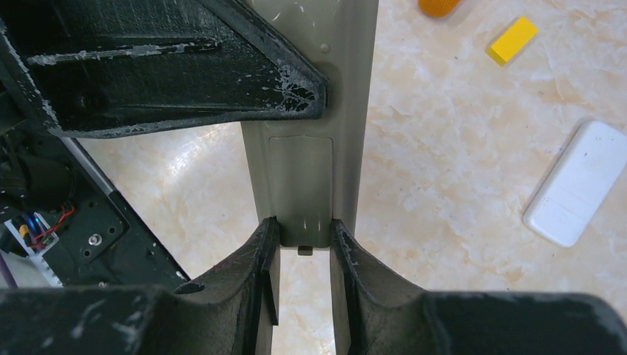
> How much jaw opening does the yellow block require, in cm? Roughly is fine.
3 centimetres
> Camera distance of the yellow block, in cm? Roughly is fine.
35 centimetres
> Estimate the camera's range to the white slim remote-like slab. In cm, please. Roughly is fine.
33 centimetres
> How long is the yellow block, measured along its longest visible side, in cm? Roughly is fine.
6 centimetres
